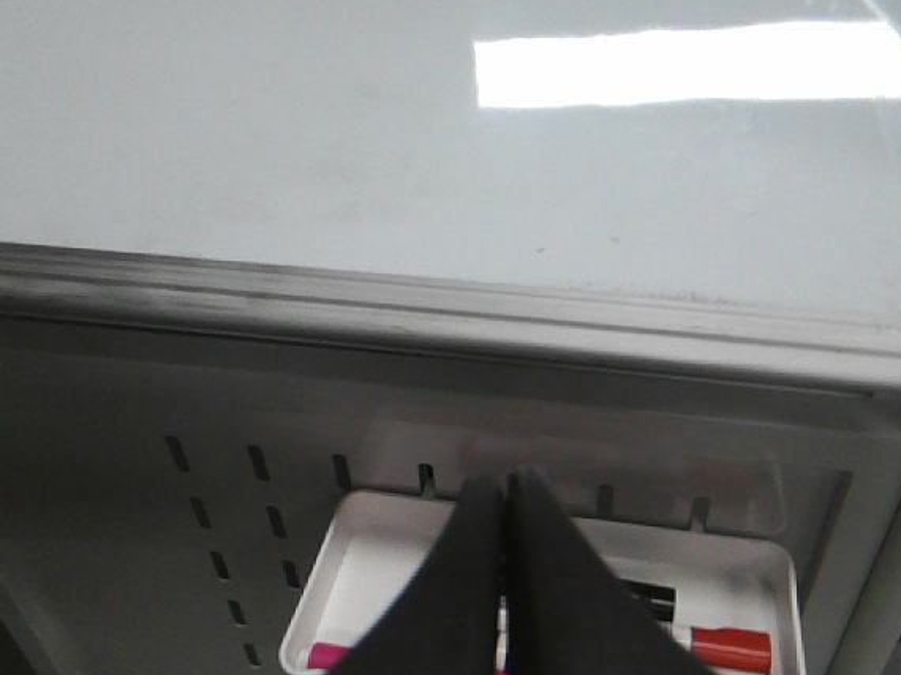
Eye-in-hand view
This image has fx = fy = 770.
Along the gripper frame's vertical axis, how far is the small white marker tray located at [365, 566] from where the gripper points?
Down: 0.15 meters
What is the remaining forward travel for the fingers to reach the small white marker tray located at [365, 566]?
0.19 meters
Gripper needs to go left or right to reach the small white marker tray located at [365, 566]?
Left
